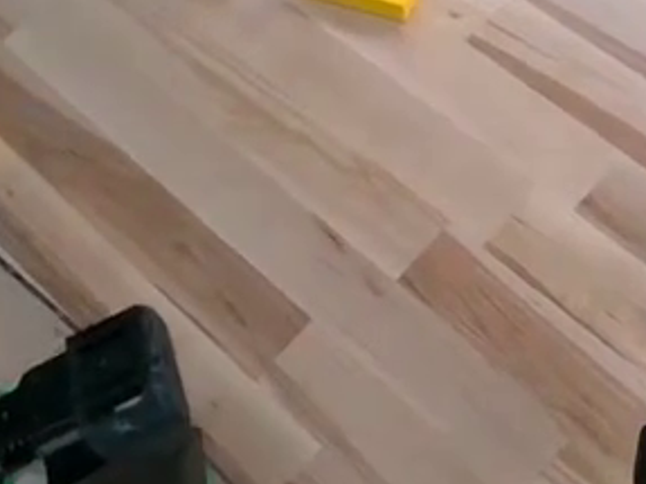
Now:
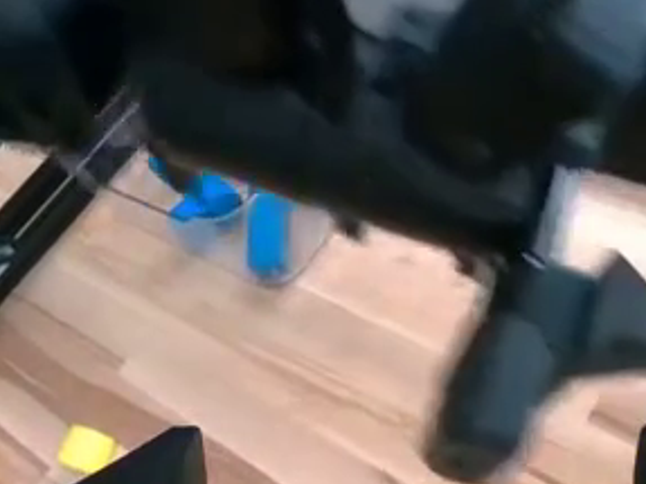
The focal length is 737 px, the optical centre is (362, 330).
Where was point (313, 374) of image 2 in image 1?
[256, 91]
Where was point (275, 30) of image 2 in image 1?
moved
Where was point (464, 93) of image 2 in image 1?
moved
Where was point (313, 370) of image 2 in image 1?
[257, 86]
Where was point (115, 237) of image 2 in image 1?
out of view
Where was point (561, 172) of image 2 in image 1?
moved
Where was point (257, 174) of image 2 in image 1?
moved
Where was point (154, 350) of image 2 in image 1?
[53, 21]
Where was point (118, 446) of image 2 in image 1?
out of view
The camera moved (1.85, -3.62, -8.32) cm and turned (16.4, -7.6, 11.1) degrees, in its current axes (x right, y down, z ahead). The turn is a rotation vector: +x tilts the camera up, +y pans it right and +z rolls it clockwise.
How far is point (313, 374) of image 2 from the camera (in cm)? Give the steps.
In image 1: (256, 91)
Lens distortion: small
With the camera's turn undone = (256, 91) rotated by (-16.4, 7.6, -11.1) degrees = (335, 324)
Shift in y = 324 - 374 = -50 px
Pixels from centre = 324 - 330 = -6 px
Depth = (focal length × move down - pixels from centre × move ahead) / shift = (737 × (-3.62) - (-6) × (-8.32)) / (-50) = (-2667.94 - 49.92) / (-50) = -2717.86 / (-50) = 54.4 cm
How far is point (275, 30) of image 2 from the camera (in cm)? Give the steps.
In image 1: it moved, so can't triangulate
Depth ≈ 17.5 cm
